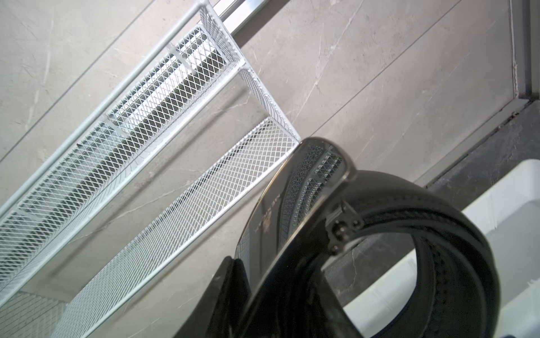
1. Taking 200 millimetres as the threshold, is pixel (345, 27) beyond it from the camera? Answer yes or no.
yes
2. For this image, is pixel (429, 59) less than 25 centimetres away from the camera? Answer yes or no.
no
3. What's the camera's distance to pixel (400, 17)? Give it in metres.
0.291
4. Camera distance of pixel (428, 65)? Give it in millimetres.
336
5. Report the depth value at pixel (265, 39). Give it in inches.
10.1
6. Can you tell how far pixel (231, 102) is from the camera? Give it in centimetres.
27.3
